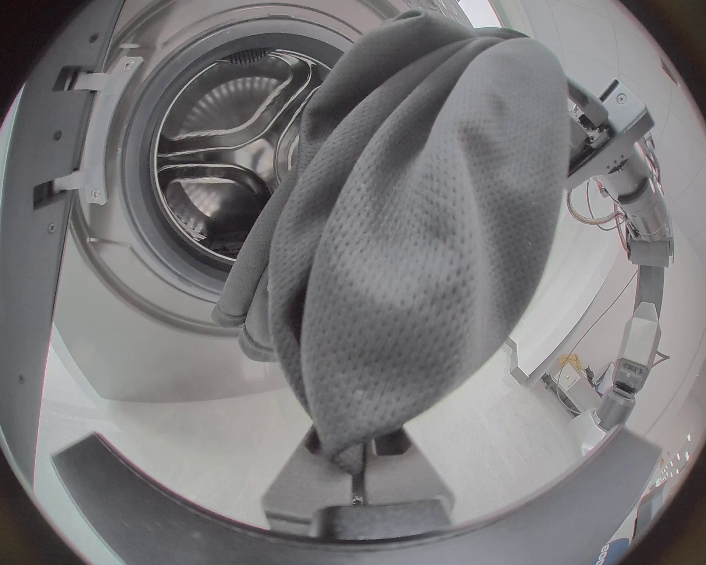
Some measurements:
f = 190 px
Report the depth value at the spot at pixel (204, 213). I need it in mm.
364 millimetres
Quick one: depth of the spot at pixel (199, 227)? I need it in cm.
36.8 centimetres
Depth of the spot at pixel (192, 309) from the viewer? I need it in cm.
19.3 centimetres
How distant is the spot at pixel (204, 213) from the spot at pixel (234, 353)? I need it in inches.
13.0 inches
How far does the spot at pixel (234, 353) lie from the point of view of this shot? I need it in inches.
10.5 inches
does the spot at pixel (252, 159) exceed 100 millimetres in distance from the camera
yes
